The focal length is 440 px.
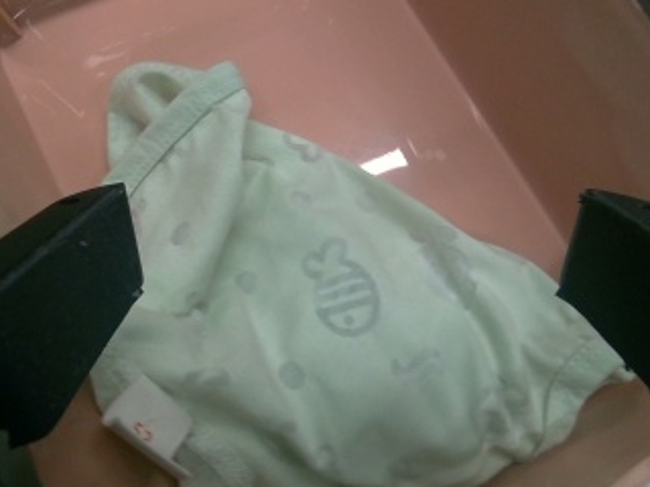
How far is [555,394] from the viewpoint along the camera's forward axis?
14.4cm

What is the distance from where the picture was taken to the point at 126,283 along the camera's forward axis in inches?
3.31

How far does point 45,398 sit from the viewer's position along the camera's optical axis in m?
0.064

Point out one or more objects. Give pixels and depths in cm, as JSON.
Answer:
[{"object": "pale green cloth", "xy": [338, 335], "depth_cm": 14.0}]

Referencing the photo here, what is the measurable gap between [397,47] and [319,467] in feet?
0.569

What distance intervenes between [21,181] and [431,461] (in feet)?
0.509

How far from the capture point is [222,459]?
12.1 centimetres

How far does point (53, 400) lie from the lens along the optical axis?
66 millimetres

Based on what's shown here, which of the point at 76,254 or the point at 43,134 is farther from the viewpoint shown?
the point at 43,134

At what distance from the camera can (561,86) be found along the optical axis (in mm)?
161

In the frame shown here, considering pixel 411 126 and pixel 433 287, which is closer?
pixel 433 287

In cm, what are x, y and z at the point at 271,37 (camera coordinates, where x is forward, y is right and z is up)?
(19.2, -2.4, 9.0)

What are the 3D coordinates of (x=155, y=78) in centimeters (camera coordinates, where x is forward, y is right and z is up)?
(16.0, -6.2, 6.1)

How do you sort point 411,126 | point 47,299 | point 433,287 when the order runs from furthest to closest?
point 411,126 > point 433,287 > point 47,299

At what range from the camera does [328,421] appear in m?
0.129

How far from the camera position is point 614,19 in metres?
0.136

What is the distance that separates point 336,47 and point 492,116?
7.5cm

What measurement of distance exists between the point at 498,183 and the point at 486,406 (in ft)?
0.316
